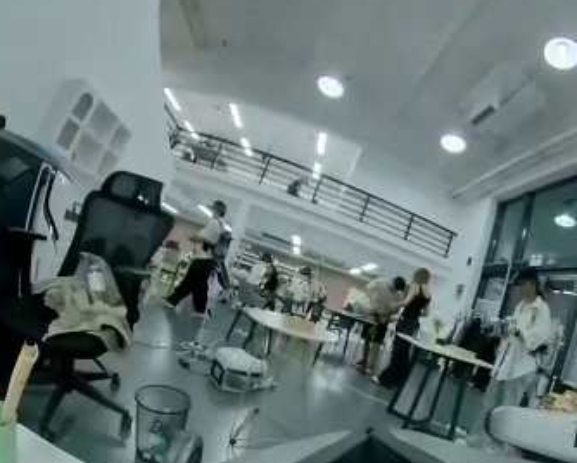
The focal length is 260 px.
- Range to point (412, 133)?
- 577.8 cm
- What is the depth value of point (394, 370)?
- 259.1 cm
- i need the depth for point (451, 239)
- 596.3 cm
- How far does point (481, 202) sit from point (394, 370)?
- 512.3 cm
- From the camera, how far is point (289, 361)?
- 278.7 cm
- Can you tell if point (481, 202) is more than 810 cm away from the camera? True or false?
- false
